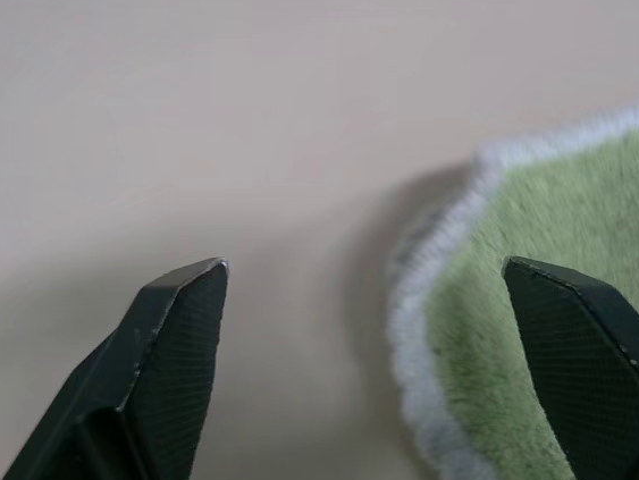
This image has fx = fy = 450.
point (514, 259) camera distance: 3.9in.
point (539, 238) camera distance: 4.9in.
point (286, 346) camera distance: 4.6in.
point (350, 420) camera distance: 4.1in.
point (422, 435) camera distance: 3.9in.
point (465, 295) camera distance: 4.6in.
